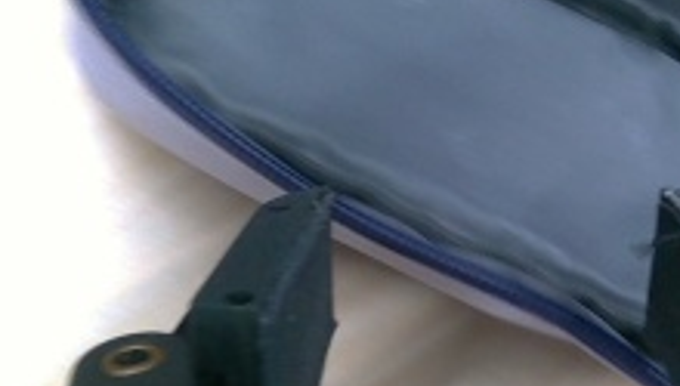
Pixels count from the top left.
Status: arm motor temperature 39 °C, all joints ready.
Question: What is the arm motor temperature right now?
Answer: 39 °C

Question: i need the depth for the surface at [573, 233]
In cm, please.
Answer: 16.7 cm

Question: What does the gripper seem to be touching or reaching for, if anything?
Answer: The zippered edge of an open case

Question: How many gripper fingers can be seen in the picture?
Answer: Two gripper fingers can be seen.

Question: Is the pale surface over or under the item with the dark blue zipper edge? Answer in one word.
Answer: Under

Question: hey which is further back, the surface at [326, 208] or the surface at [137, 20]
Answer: the surface at [137, 20]

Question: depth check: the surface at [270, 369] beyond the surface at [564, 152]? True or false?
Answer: false

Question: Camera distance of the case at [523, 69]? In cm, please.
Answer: 18.6 cm

